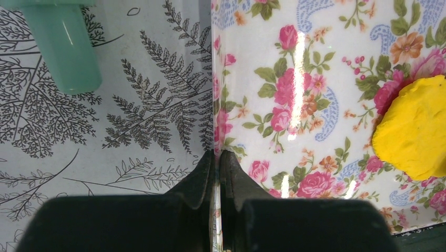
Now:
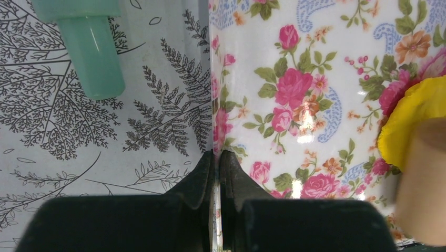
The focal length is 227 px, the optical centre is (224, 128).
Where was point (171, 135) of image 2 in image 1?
[153, 131]
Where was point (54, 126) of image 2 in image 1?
[27, 123]
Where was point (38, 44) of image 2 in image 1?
[5, 34]
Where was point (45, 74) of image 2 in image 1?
[14, 66]
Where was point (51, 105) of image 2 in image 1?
[22, 100]
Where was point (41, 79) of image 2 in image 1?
[9, 71]
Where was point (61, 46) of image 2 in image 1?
[31, 36]
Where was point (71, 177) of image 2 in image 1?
[47, 176]
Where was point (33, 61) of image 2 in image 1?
[0, 52]
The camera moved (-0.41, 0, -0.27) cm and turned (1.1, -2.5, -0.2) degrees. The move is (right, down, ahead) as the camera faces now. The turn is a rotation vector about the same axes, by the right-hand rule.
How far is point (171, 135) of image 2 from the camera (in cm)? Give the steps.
In image 1: (153, 131)
Lens distortion: small
Corrected for the turn = (153, 131) rotated by (-1.1, 2.5, 0.2) degrees = (164, 135)
Parallax in x = 164 - 171 = -7 px, too small to triangulate
Estimated depth ≈ 14.4 cm
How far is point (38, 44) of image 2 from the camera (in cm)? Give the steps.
In image 1: (5, 34)
Lens distortion: small
Corrected for the turn = (5, 34) rotated by (-1.1, 2.5, 0.2) degrees = (25, 42)
Parallax in x = 25 - 38 = -13 px
Pixels from centre = 25 - 224 = -199 px
Depth = (focal length * move right - pixels from centre * move ahead) / parallax = (227 * (-0.41) - (-199) * (-0.27)) / (-13) = (-93.07 - 53.73) / (-13) = -146.8 / (-13) = 11.3 cm
